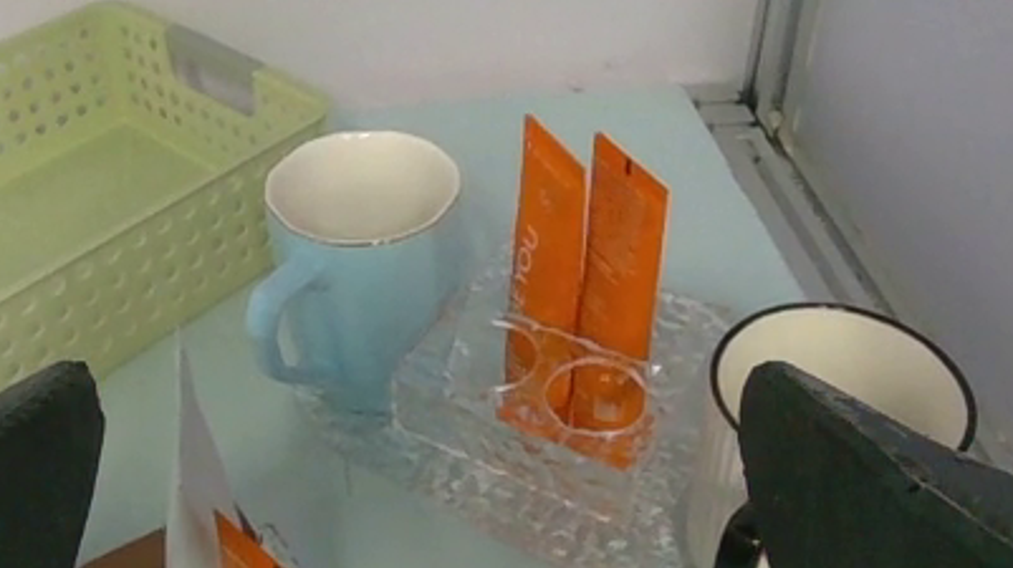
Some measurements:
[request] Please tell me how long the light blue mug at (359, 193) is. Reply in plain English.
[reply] Best guess, 0.123 meters.
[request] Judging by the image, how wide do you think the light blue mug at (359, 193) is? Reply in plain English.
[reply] roughly 0.077 meters
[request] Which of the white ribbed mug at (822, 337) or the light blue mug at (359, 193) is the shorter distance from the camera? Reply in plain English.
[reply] The white ribbed mug, it seems.
